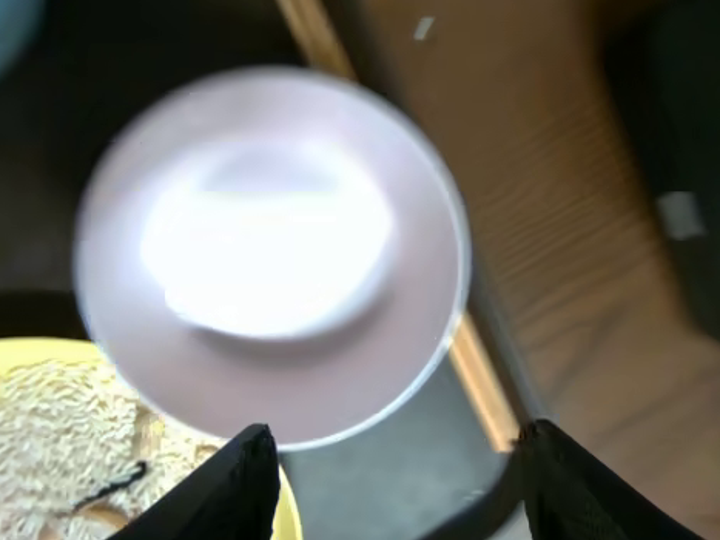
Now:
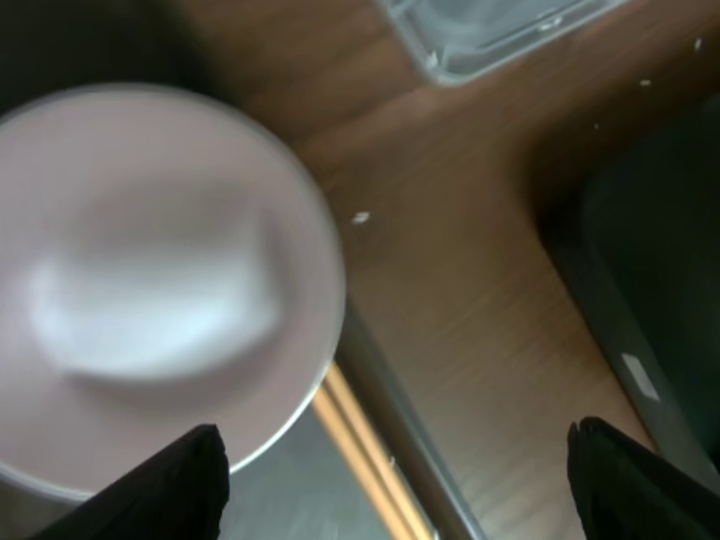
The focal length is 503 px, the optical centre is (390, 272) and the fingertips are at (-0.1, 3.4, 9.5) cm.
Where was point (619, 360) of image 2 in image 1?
[662, 200]
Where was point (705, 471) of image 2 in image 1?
out of view
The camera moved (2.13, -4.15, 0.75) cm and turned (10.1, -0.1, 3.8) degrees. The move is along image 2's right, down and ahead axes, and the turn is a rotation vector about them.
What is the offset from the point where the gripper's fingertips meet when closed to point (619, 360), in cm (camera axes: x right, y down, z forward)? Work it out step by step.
Same point in image 1: (662, 200)
Lens distortion: small
With the camera's turn undone = (662, 200) rotated by (-10.1, 0.1, -3.8) degrees = (657, 271)
Disparity in y = 271 - 360 = -89 px
Pixels from centre = 271 - 272 = -1 px
Depth = (focal length * move down - pixels from centre * move ahead) / disparity = (503 * (-4.15) - (-1) * 0.75) / (-89) = (-2087.45 - (-0.75)) / (-89) = -2086.7 / (-89) = 23.4 cm
Right of the camera = (x - centre x) * depth / focal length = (619 - 390) * 23.4 / 503 = 10.7 cm
Down from the camera = (y - centre y) * depth / focal length = (360 - 272) * 23.4 / 503 = 4.1 cm
From the fingertips = (right, down, depth) - fingertips = (10.7, 4.1, 23.4) - (-0.1, 3.4, 9.5) = (10.8, 0.7, 13.9) cm
Between the fingers? no
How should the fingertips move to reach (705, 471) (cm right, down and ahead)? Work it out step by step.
Same point in image 1: out of view, so can't triangulate
Depth by eye ~ 21.7 cm
Right of the camera ~ 13.8 cm
Down from the camera ~ 8.7 cm
From the fingertips = (right, down, depth) - fingertips = (13.8, 8.7, 21.7) - (-0.1, 3.4, 9.5) = (13.9, 5.3, 12.2) cm
Between the fingers? no
